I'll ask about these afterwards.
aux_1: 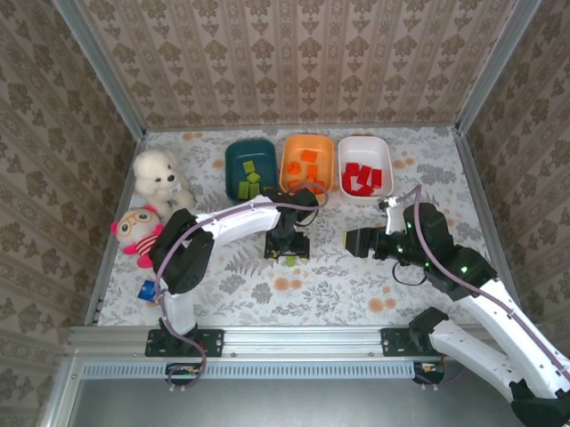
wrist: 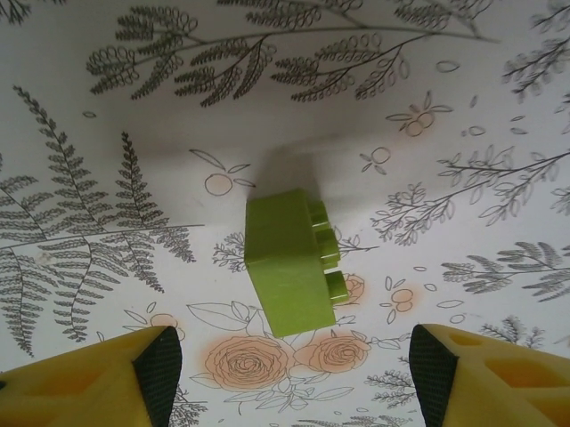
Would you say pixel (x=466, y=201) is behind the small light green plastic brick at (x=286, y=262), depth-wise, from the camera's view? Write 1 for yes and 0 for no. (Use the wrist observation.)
1

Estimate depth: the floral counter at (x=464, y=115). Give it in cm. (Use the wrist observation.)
10.5

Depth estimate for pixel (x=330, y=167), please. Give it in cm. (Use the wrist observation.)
11.0

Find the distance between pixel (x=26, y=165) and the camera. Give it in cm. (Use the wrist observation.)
10.2

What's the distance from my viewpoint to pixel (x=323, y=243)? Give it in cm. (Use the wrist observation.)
9.3

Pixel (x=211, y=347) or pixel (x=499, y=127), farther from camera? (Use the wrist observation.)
pixel (x=211, y=347)

